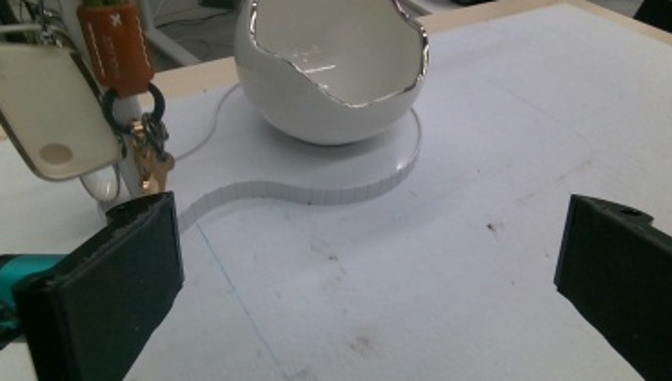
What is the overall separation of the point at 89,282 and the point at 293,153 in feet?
0.764

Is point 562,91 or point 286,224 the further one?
point 562,91

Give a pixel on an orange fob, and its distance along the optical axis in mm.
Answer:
(115,46), 156 mm

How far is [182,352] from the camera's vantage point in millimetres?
195

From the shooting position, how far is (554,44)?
503mm

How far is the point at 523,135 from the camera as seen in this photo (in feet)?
1.166

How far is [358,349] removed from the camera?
8.09 inches

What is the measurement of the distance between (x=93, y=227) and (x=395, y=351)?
194 millimetres

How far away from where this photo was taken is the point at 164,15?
6.352 ft

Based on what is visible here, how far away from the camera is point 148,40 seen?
65.35 inches

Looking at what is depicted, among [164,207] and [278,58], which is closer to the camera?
[164,207]

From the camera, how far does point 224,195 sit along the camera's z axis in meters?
0.261

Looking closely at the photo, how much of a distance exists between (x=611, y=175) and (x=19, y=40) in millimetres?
398

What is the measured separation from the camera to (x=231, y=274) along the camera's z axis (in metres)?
0.228

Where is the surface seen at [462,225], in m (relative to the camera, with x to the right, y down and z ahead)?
(0.086, 0.024, 0.272)

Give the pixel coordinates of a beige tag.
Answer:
(42, 106)

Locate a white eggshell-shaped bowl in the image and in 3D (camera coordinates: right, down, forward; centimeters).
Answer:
(335, 55), at (-0.1, -11.1, 32.3)

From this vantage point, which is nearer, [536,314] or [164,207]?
[164,207]

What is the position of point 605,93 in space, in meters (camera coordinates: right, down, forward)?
(0.291, -0.105, 0.427)

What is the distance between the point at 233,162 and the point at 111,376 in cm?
21.9
